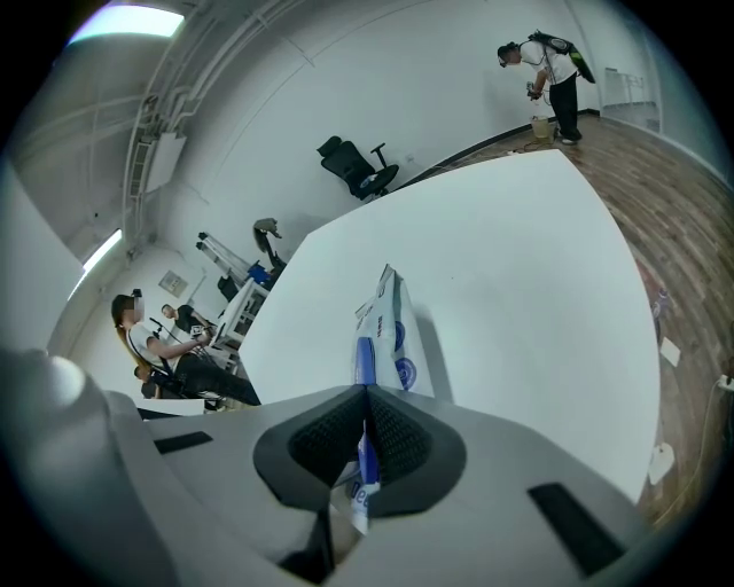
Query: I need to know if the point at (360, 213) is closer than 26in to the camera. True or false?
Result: True
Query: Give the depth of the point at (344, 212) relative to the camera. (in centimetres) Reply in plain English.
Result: In camera coordinates, the point at (344, 212) has a depth of 243.0cm.
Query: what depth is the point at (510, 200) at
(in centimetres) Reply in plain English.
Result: The point at (510, 200) lies at roughly 19.6cm from the camera.
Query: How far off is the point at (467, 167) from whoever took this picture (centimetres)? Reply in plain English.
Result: The z-distance from the camera to the point at (467, 167) is 30.0cm.
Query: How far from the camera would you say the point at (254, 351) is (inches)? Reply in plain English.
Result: The point at (254, 351) is at a depth of 18.4in.
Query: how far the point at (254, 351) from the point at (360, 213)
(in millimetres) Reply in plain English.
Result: The estimated distance from the point at (360, 213) to the point at (254, 351) is 539mm.
